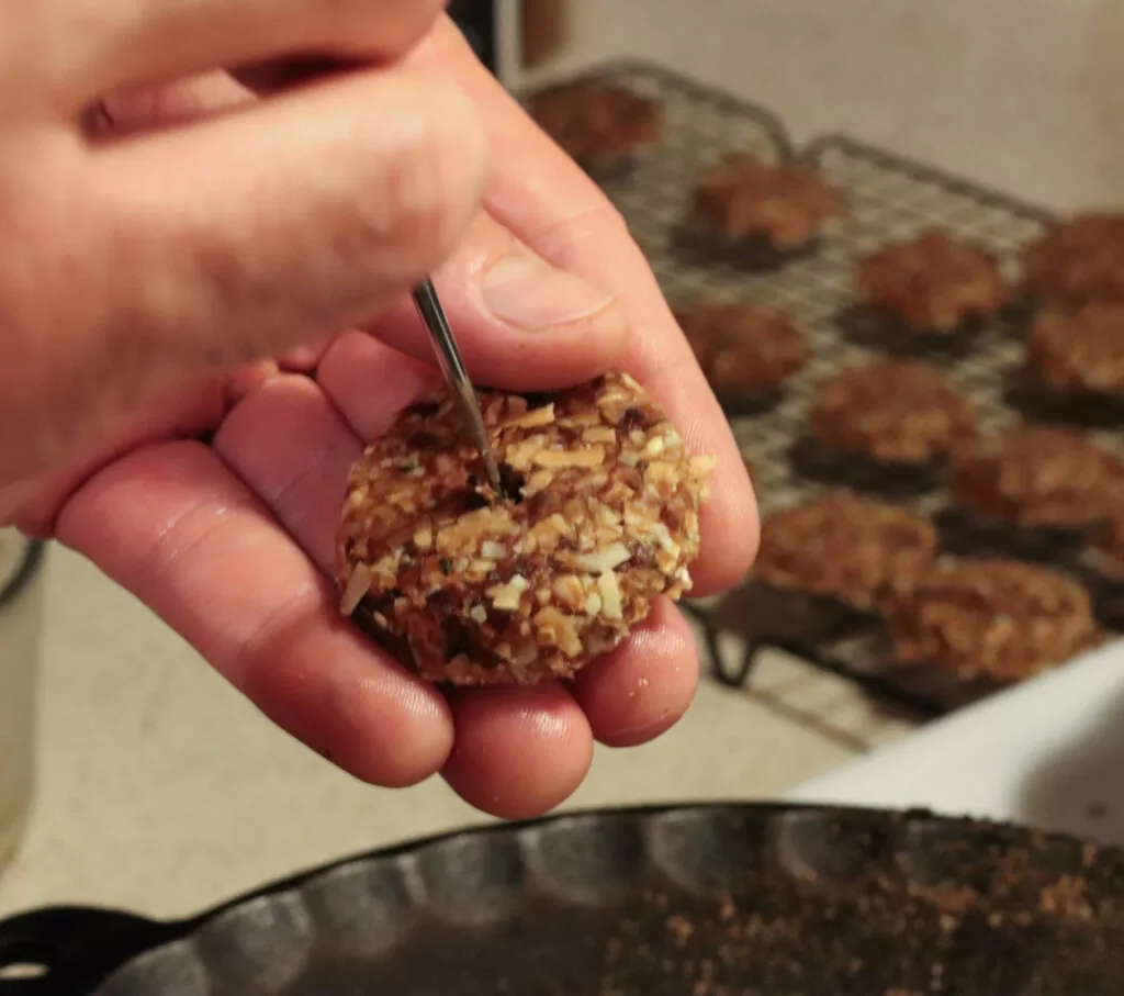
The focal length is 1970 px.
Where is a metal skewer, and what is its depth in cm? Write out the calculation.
Location: (457, 375)
Endpoints: (420, 284), (499, 493)
Size in the image = √((499 − 420)² + (493 − 284)²) = 223 px
Physical size ≈ 2.8 cm
Distance from the camera = focal length × physical size ÷ size in the image = 1970 × 2.8 ÷ 223 = 24.7 cm
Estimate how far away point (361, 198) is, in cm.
17.5
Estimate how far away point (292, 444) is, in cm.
30.3
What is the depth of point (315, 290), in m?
0.177
